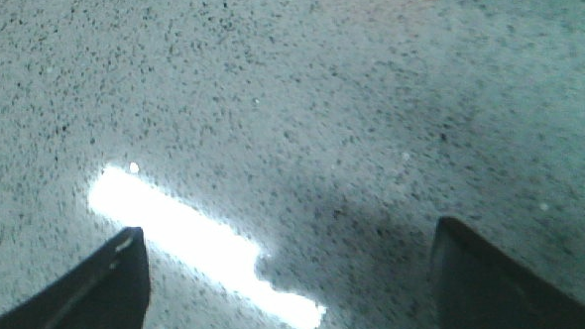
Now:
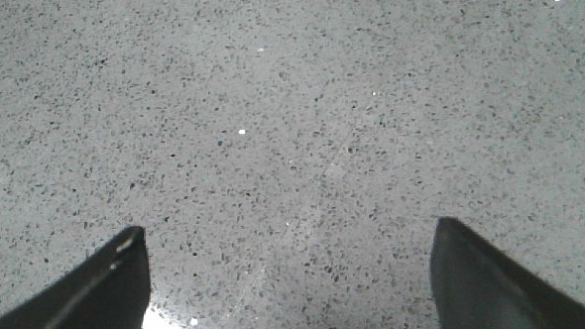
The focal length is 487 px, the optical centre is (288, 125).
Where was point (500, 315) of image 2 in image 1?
on the gripper
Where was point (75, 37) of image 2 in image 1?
[22, 96]
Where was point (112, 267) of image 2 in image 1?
on the gripper
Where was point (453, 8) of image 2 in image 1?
[498, 24]
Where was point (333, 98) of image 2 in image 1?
[354, 166]
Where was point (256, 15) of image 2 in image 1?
[244, 49]
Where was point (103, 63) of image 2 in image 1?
[65, 133]
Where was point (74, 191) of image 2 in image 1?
hidden
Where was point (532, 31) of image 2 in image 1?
out of view
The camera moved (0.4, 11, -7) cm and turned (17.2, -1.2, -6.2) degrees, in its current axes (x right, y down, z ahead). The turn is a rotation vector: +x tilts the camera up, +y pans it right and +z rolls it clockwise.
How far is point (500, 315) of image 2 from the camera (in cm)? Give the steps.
Match in image 1: it moves with the camera, so can't triangulate
Depth: about 8.4 cm
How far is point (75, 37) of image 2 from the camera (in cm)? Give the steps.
Match in image 1: (22, 96)
Lens distortion: small
Corrected for the turn = (22, 96) rotated by (-17.2, 1.2, 6.2) degrees = (27, 215)
Shift in y = 215 - 37 = 178 px
Pixels from centre = 215 - 125 = 90 px
Depth = (focal length * move down - pixels from centre * move ahead) / shift = (487 * 11 - 90 * (-7)) / 178 = (5357 - (-630)) / 178 = 5987 / 178 = 33.6 cm
